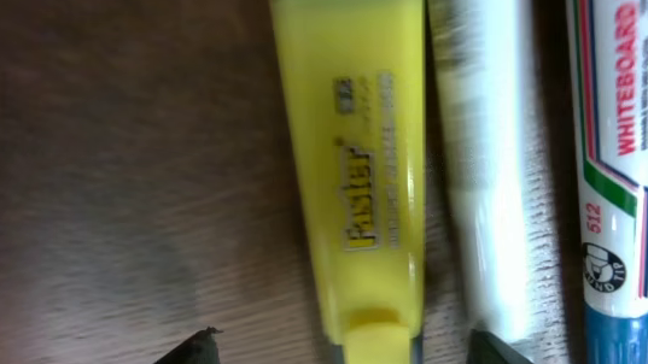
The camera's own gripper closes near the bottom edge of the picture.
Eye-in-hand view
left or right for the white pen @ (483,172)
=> right
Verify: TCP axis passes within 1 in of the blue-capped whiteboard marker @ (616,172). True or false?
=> false
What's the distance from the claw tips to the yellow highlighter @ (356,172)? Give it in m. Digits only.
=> 0.05
